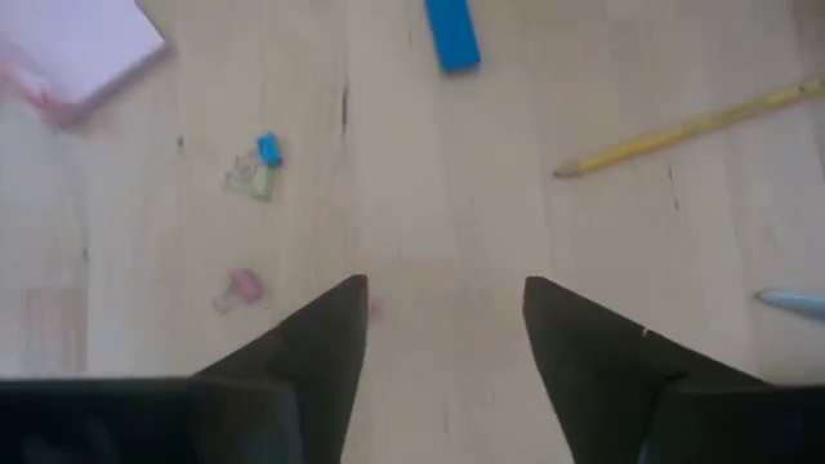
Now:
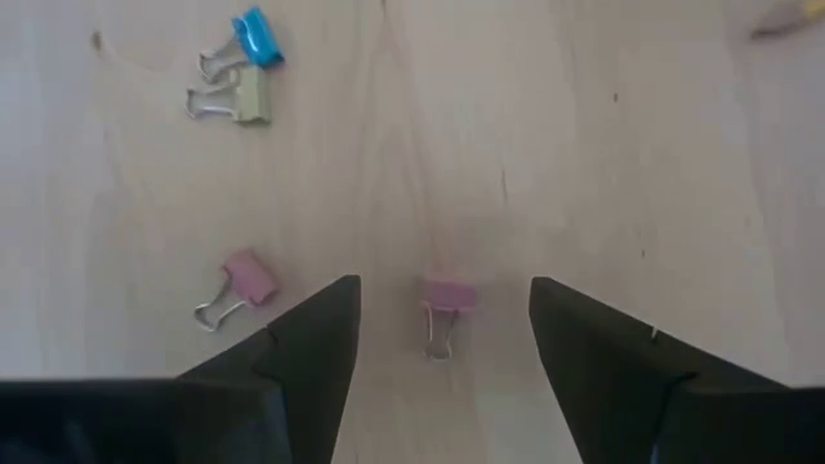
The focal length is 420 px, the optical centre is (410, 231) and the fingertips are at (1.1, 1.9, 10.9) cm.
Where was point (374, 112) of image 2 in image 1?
[330, 198]
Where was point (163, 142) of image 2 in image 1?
[208, 202]
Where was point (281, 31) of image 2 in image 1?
[284, 146]
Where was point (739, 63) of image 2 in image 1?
[544, 191]
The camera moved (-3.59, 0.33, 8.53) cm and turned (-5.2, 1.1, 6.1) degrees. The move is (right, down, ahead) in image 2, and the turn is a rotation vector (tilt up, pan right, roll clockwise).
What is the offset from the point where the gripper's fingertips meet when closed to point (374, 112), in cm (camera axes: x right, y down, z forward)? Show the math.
Match in image 1: (330, 198)
Lens distortion: small
With the camera's turn undone = (330, 198) rotated by (5.2, -1.1, -6.1) degrees = (316, 168)
Parallax in x = 316 - 374 = -58 px
Pixels from centre = 316 - 410 = -94 px
Depth = (focal length * move right - pixels from centre * move ahead) / parallax = (420 * (-3.59) - (-94) * 8.53) / (-58) = (-1507.8 - (-801.82)) / (-58) = -705.98 / (-58) = 12.2 cm
Right of the camera = (x - centre x) * depth / focal length = (374 - 410) * 12.2 / 420 = -1.0 cm
Down from the camera = (y - centre y) * depth / focal length = (112 - 231) * 12.2 / 420 = -3.5 cm
From the fingertips = (right, down, depth) - fingertips = (-1.0, -3.5, 12.2) - (1.1, 1.9, 10.9) = (-2.1, -5.4, 1.3) cm
Between the fingers? no
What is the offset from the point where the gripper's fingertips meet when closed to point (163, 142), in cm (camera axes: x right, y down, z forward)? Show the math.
Match in image 1: (208, 202)
Lens distortion: small
With the camera's turn undone = (208, 202) rotated by (5.2, -1.1, -6.1) degrees = (192, 186)
Parallax in y = 186 - 142 = 44 px
Pixels from centre = 186 - 231 = -45 px
Depth = (focal length * move down - pixels from centre * move ahead) / parallax = (420 * 0.33 - (-45) * 8.53) / 44 = (138.6 - (-383.85)) / 44 = 522.45 / 44 = 11.9 cm
Right of the camera = (x - centre x) * depth / focal length = (163 - 410) * 11.9 / 420 = -7.0 cm
Down from the camera = (y - centre y) * depth / focal length = (142 - 231) * 11.9 / 420 = -2.5 cm
From the fingertips = (right, down, depth) - fingertips = (-7.0, -2.5, 11.9) - (1.1, 1.9, 10.9) = (-8.1, -4.4, 1.0) cm
Between the fingers? no
